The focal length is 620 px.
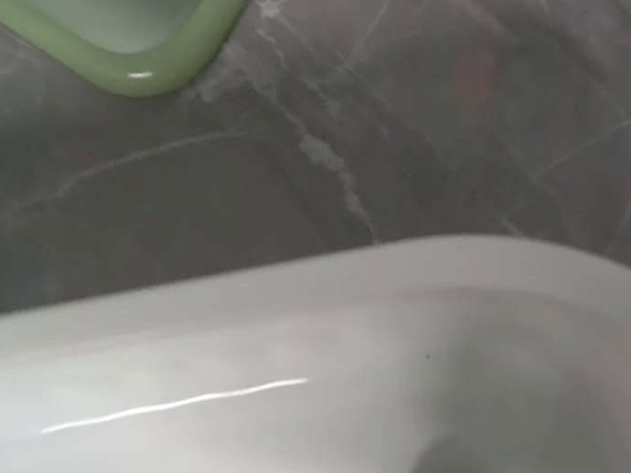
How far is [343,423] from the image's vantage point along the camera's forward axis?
0.13 m

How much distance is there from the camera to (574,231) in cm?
13.0

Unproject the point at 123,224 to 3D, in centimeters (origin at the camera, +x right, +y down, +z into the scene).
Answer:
(-4.1, -0.2, 14.8)

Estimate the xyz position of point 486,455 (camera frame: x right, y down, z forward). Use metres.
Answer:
(0.038, 0.044, 0.128)

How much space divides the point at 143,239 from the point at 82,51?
42mm

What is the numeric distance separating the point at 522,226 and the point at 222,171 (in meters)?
0.07

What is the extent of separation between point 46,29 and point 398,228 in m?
0.09

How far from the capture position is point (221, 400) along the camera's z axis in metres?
0.14

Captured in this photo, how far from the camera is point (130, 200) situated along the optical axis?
148 mm

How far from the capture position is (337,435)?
133 millimetres

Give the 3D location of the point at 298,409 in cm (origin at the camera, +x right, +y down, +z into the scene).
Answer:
(-0.2, 3.5, 13.4)

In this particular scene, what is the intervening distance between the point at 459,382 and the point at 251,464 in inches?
1.86

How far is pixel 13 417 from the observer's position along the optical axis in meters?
0.14

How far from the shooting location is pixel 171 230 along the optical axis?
0.478ft

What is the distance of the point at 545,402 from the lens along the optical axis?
12.7cm

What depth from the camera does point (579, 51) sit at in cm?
13.3

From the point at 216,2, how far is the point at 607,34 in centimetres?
8.7
